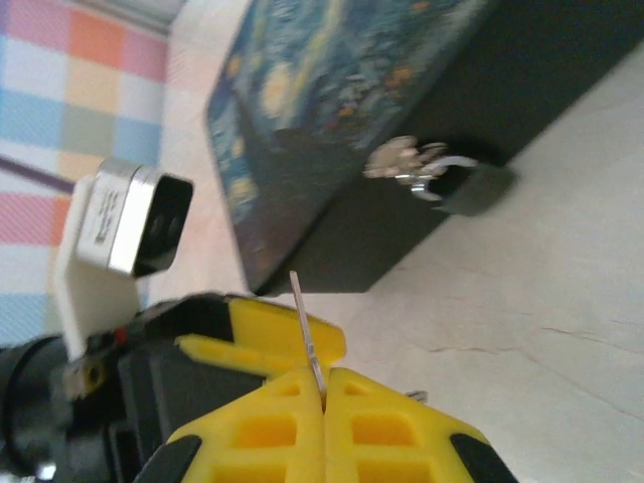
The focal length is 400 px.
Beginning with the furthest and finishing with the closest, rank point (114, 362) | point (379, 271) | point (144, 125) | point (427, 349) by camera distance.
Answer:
point (144, 125)
point (379, 271)
point (427, 349)
point (114, 362)

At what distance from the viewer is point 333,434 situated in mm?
63

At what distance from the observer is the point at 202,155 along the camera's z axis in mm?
561

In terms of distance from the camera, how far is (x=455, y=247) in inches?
8.73

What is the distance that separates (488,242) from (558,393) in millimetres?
77

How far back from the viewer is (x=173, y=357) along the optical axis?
12.1 cm

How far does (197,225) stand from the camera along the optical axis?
0.556 metres

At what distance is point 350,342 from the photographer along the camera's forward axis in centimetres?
28.5

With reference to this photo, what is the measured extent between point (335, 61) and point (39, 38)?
0.764 meters

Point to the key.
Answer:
[305, 322]

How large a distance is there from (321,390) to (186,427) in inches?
1.02

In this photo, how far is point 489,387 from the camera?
20.0 centimetres

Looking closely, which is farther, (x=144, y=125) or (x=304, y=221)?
(x=144, y=125)

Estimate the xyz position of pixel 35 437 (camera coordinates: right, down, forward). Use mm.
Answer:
(-105, 73, 147)

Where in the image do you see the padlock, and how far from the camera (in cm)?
[443,179], 18.2 cm

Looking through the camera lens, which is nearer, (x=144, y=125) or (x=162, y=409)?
(x=162, y=409)

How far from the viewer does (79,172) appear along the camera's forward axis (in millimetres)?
732

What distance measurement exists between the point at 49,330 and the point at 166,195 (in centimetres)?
72.6

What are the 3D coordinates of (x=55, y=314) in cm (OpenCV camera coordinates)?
(-47.9, 13.1, 71.8)
